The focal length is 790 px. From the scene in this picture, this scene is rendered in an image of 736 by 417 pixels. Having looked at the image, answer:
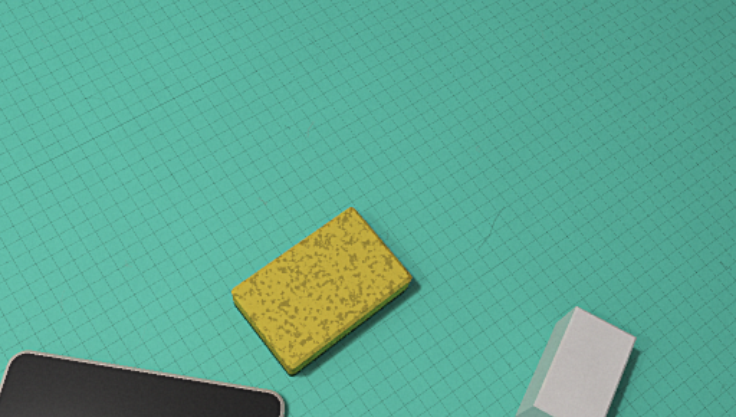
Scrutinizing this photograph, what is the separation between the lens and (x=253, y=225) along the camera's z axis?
1.566 ft

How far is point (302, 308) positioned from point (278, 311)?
0.013 meters

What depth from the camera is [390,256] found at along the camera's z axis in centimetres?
45.2

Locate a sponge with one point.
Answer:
(321, 291)

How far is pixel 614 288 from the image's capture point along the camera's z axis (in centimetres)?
48.4

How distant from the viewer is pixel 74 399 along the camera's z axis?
41.8 centimetres

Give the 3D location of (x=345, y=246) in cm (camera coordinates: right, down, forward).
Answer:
(-1.3, 2.2, 45.1)

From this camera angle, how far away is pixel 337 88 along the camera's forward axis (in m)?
0.522

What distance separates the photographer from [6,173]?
475 millimetres

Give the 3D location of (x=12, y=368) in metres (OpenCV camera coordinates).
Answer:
(-0.189, 0.086, 0.422)

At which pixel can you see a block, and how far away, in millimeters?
(577,378), 419 millimeters

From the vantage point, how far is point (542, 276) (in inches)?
18.99

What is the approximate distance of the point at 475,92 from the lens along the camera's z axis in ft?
1.745
